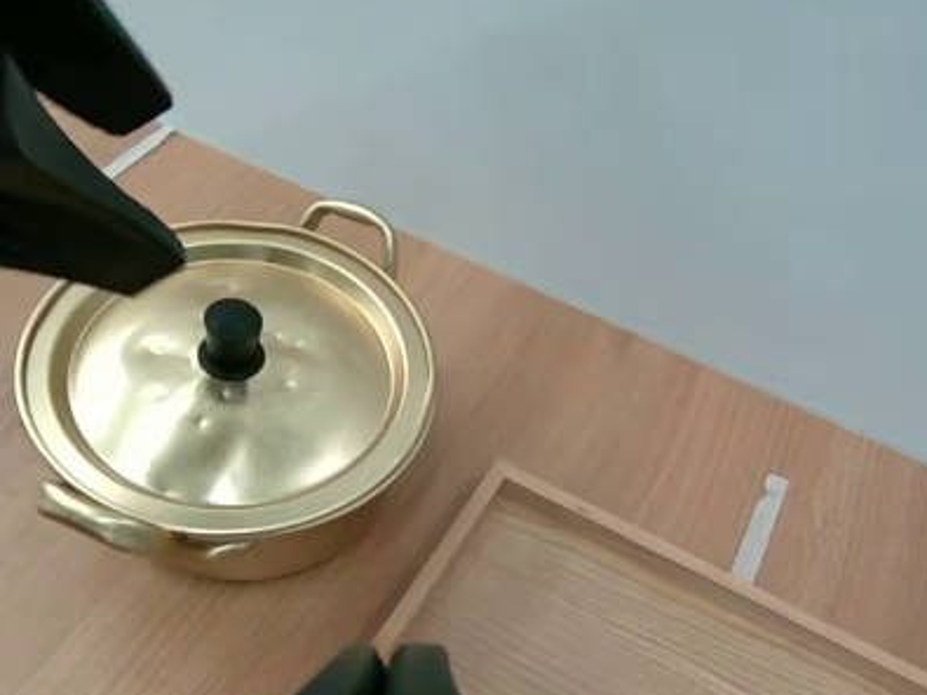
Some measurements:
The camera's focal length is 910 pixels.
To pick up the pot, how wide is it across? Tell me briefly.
Around 6.5 inches, I'd say.
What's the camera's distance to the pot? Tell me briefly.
About 14.4 inches.
